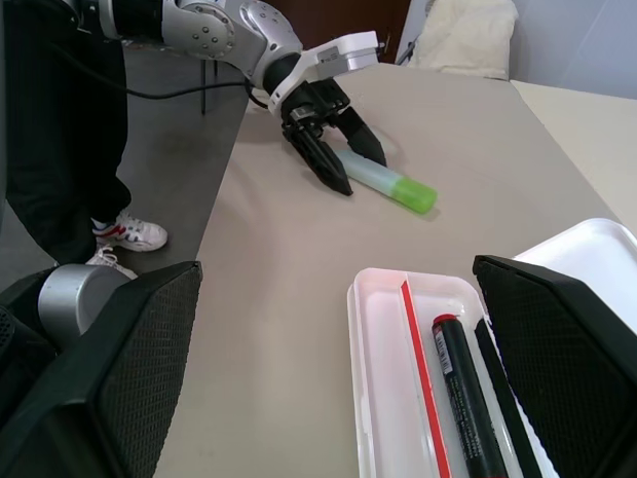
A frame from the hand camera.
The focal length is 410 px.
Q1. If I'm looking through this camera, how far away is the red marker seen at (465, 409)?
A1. 22.0 cm

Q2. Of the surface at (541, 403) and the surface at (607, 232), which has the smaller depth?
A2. the surface at (541, 403)

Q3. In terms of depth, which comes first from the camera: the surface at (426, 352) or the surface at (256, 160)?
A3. the surface at (426, 352)

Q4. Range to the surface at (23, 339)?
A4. 31.5 cm

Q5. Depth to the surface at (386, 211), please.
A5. 36.0 cm

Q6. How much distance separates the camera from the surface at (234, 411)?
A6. 21.8 cm

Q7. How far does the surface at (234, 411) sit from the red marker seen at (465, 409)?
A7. 12.6 cm

